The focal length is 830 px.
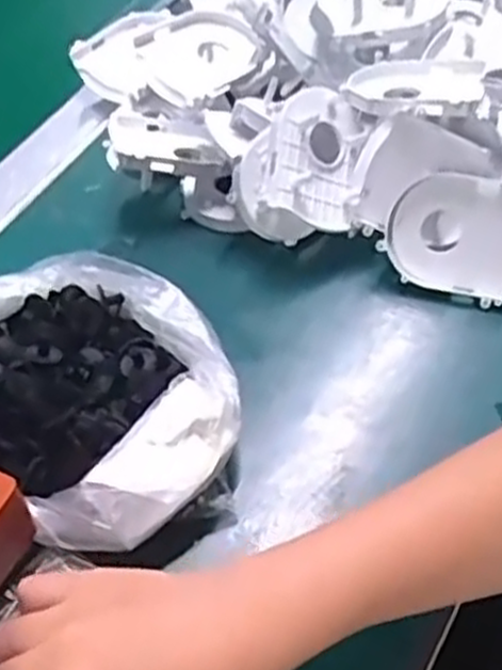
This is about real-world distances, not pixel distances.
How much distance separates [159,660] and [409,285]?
0.292m

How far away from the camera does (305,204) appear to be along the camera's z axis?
0.502m

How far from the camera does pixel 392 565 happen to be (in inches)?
12.86

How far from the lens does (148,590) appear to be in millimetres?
318

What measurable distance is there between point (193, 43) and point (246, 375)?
0.261 meters

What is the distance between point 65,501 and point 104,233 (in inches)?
8.22

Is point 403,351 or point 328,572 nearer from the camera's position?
point 328,572

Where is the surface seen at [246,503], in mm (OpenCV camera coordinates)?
(-2, 87, 421)

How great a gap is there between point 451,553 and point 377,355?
0.158m

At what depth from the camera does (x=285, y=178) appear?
19.65 inches

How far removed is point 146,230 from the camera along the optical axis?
1.788 feet

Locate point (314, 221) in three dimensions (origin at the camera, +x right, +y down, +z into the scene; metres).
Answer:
(0.038, -0.064, 0.505)

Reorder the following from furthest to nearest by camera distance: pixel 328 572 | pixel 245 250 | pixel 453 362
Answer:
pixel 245 250
pixel 453 362
pixel 328 572

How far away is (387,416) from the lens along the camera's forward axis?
17.68 inches

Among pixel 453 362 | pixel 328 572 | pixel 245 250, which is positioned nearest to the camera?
pixel 328 572

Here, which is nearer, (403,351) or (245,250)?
(403,351)

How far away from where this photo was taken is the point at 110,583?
326mm

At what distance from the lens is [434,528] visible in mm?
336

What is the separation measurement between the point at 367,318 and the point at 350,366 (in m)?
0.040

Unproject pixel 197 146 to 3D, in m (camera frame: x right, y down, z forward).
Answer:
(-0.034, -0.117, 0.558)

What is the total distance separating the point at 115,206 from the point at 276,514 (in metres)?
0.237

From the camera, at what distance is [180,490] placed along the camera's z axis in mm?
388
